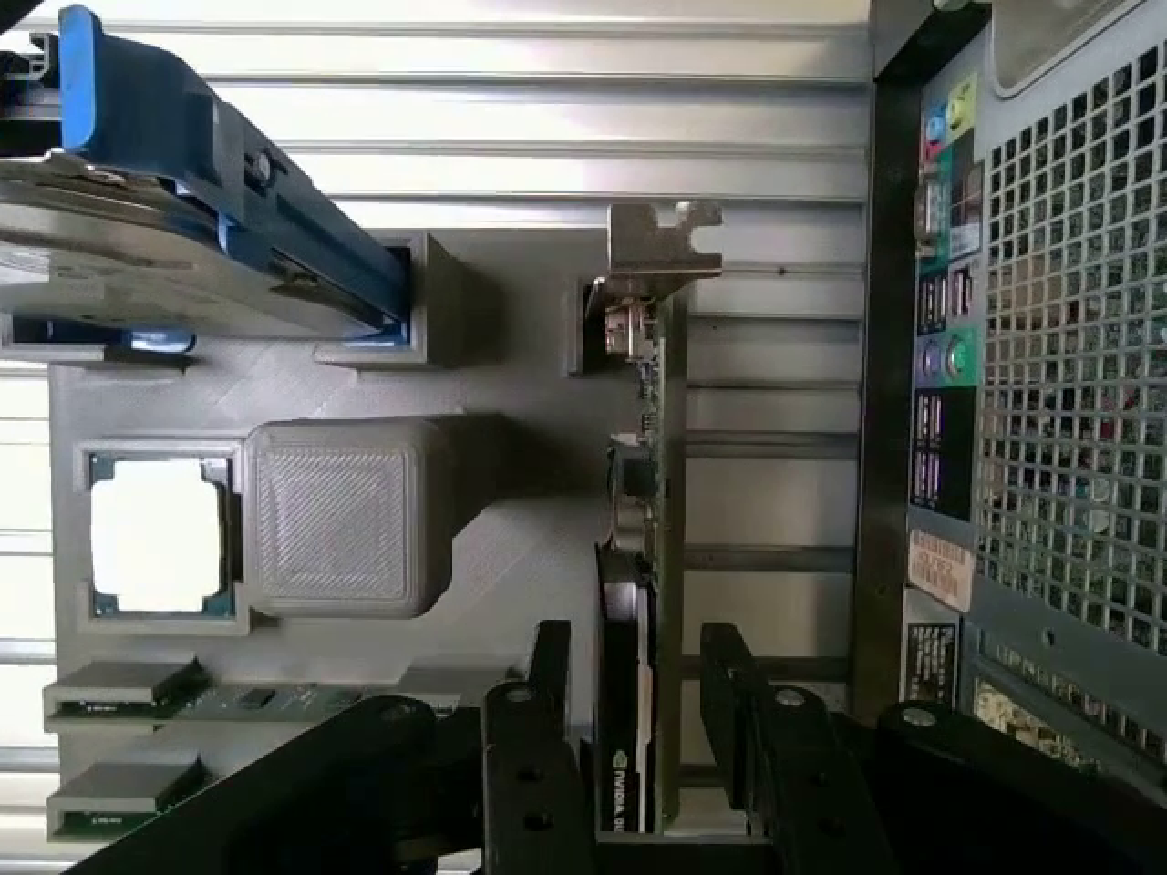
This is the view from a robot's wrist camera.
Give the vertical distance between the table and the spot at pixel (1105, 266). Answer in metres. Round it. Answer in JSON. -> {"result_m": 0.10}
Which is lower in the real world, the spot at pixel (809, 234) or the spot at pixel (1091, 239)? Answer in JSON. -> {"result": "spot at pixel (809, 234)"}
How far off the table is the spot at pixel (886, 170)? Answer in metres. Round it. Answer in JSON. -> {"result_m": 0.02}
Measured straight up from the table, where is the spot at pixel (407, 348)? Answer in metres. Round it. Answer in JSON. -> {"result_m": 0.04}
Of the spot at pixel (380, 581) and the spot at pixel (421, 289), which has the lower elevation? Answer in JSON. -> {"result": "spot at pixel (421, 289)"}
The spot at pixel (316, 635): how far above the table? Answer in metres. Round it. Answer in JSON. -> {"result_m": 0.00}
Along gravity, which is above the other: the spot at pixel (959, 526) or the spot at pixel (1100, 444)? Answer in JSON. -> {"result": "spot at pixel (1100, 444)"}
